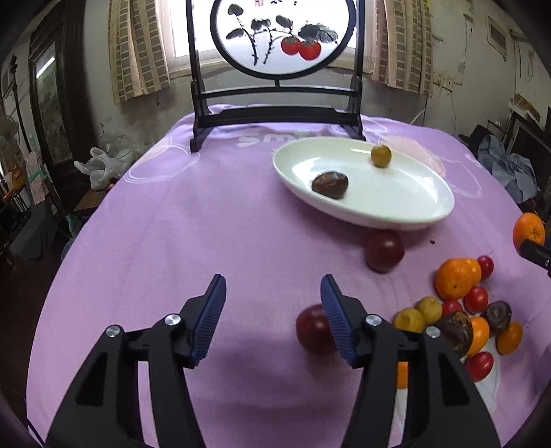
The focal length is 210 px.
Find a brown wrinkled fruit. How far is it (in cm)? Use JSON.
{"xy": [331, 184], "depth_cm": 22.4}
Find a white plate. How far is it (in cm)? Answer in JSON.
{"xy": [404, 195], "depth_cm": 26.8}
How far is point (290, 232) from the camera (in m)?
0.228
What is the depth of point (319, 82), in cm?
83.9
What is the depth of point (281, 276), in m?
0.191
